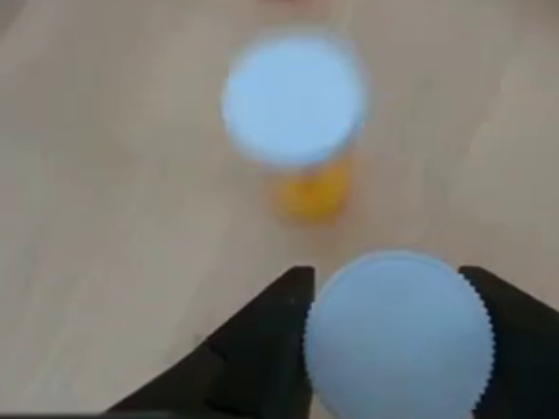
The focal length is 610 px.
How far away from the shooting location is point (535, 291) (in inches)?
6.30

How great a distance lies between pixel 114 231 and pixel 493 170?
107 mm

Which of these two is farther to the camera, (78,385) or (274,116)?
(78,385)

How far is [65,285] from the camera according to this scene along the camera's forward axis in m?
0.17

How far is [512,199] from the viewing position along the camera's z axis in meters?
0.17

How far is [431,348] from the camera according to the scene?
82 mm

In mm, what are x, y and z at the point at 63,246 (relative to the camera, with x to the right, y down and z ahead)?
(-59, 10, 173)

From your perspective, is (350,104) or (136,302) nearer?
(350,104)

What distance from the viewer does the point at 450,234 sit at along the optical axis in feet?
0.54

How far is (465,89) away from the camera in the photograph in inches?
6.86

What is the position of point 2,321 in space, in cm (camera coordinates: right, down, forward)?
(-7.4, 3.0, 16.9)

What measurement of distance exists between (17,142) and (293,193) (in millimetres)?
87

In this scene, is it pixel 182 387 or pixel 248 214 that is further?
pixel 248 214

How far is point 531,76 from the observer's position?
174 millimetres

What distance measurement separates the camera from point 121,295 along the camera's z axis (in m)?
0.17

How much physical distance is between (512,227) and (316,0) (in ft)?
0.29

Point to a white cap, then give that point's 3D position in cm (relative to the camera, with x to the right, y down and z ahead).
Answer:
[397,346], at (1.6, 1.9, 8.3)

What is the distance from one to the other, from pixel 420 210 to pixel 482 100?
3.8 cm
